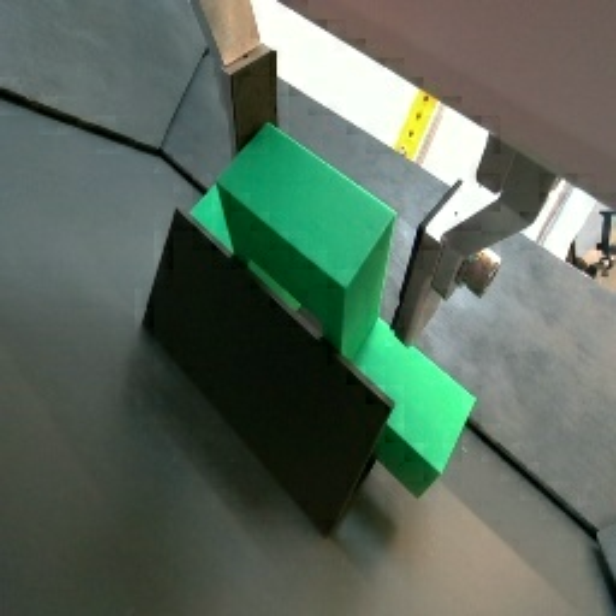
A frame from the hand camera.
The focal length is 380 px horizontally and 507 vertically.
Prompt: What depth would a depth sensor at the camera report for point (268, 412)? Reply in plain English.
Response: 6 in or so.

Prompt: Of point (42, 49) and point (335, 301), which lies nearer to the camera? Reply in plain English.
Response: Looks like point (335, 301).

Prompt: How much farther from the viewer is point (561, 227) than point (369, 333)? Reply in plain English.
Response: The gap is 12 in.

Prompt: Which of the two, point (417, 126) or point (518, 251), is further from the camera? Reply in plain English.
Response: Point (417, 126), by depth.

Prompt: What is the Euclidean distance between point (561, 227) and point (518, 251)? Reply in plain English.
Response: 4 in or so.

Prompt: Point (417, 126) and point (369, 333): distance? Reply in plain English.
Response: Around 17 in, point to point.

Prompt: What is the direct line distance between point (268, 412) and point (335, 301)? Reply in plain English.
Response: About 2 in, straight-line.

